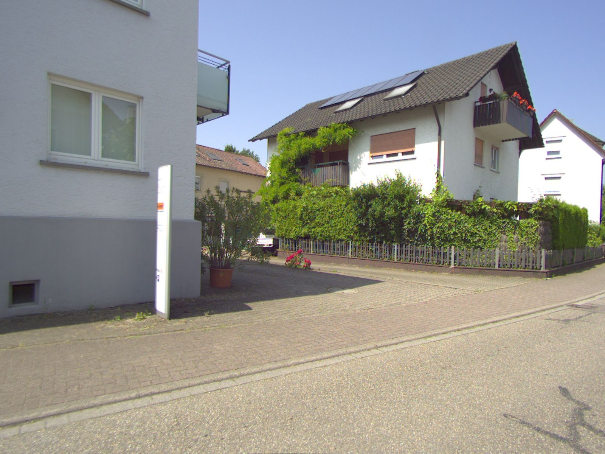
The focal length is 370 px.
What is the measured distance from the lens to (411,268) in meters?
13.8

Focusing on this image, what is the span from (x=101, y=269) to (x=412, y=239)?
1112cm

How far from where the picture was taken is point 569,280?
466 inches

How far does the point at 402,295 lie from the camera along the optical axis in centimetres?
833

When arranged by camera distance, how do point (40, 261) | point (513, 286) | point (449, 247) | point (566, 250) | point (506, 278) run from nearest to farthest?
point (40, 261) < point (513, 286) < point (506, 278) < point (449, 247) < point (566, 250)

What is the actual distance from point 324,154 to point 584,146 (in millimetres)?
18425

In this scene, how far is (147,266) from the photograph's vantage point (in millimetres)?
6659

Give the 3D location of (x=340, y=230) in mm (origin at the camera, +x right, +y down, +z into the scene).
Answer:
(1685, 146, 16514)

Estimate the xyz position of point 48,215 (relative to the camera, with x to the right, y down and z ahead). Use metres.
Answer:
(-3.91, -0.17, 5.62)

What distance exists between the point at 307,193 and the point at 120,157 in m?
12.1

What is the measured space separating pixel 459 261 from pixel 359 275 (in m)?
4.47

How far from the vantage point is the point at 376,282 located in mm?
10181

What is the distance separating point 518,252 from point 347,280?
6.80 m

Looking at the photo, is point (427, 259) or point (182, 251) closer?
point (182, 251)

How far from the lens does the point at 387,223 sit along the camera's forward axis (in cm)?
1493

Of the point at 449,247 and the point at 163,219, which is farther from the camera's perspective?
the point at 449,247

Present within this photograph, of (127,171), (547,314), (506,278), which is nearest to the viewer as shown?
(127,171)

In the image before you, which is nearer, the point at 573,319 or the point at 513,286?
the point at 573,319

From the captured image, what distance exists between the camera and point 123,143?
22.5 ft

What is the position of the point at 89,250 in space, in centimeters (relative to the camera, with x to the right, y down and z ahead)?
(-347, 37, 597)

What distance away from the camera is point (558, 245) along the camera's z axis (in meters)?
14.4

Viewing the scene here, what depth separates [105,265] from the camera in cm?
615

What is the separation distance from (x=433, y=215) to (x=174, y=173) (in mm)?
9802
